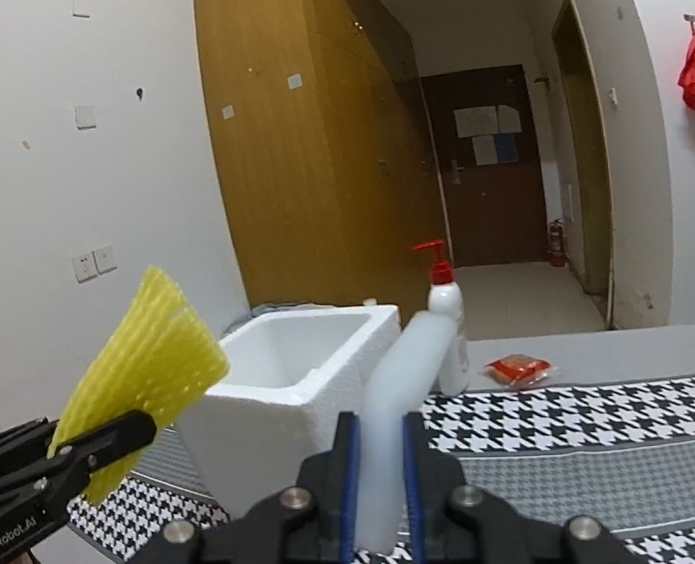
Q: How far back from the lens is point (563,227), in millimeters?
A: It's 3265 millimeters away.
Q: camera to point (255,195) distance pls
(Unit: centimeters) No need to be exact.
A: Depth: 168 centimeters.
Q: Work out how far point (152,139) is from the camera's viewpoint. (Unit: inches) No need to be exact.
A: The camera is 54 inches from point (152,139).
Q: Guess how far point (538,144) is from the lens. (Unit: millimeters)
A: That's 3272 millimeters.
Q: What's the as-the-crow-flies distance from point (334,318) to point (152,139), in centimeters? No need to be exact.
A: About 140 centimeters apart.
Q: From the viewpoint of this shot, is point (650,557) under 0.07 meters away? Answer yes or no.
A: No.
